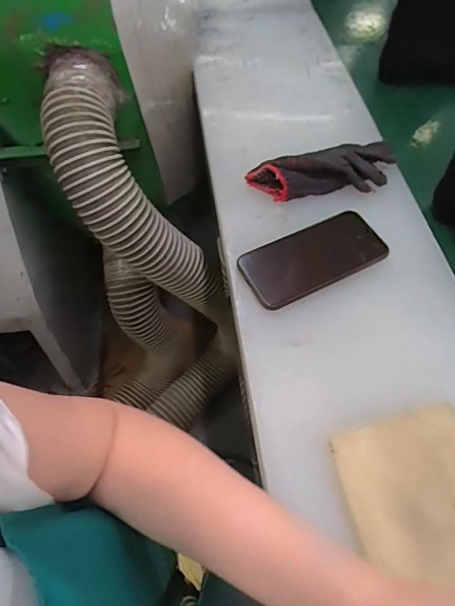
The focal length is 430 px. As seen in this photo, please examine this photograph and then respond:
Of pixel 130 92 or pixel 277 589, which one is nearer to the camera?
pixel 277 589

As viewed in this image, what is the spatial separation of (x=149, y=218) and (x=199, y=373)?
1.886 feet

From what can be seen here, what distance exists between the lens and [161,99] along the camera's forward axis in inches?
29.32

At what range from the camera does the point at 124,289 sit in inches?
36.76

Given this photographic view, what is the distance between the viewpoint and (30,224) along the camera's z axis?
101.6 cm

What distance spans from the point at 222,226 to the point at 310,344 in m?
0.183

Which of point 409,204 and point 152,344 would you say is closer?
point 409,204

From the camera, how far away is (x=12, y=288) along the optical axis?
0.891m

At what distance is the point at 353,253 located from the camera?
1.542ft

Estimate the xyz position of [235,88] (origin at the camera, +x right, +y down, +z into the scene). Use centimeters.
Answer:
(1.3, -33.2, 66.3)

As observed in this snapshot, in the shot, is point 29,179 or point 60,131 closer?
point 60,131

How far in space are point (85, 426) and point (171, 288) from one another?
23.02 inches

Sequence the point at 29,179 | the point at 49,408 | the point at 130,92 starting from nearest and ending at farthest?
the point at 49,408 < the point at 130,92 < the point at 29,179

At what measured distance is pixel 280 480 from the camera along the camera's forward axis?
362 mm

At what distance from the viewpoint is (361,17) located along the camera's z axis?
3.028 ft

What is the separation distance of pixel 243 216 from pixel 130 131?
38.0cm

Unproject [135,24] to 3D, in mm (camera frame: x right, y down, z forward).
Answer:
(-141, -425, 653)

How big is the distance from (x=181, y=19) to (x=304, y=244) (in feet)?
1.491

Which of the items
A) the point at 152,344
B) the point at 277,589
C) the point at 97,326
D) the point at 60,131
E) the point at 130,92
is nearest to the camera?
the point at 277,589

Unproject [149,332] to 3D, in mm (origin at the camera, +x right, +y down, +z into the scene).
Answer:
(-193, 73, 1056)

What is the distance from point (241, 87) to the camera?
0.666m

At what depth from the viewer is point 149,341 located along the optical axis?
3.512 ft
